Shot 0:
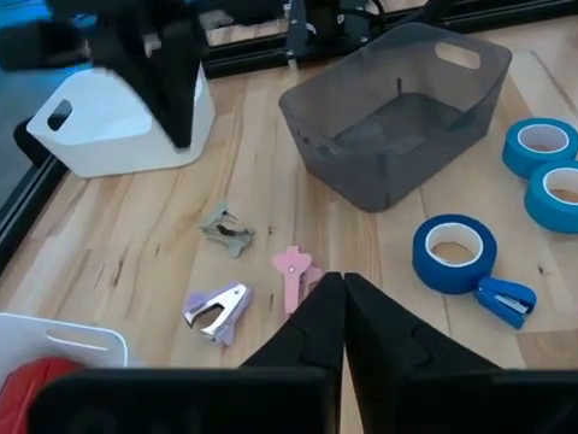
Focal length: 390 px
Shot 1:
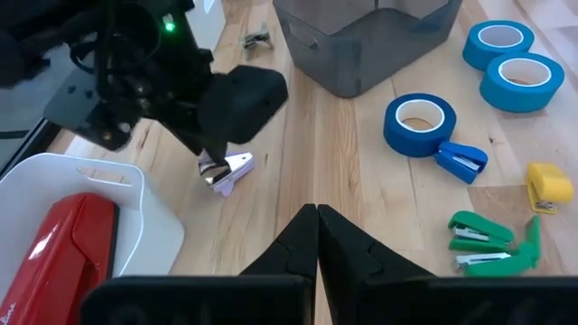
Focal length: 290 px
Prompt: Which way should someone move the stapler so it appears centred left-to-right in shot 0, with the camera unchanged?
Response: left

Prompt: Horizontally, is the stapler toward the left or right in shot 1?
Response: right

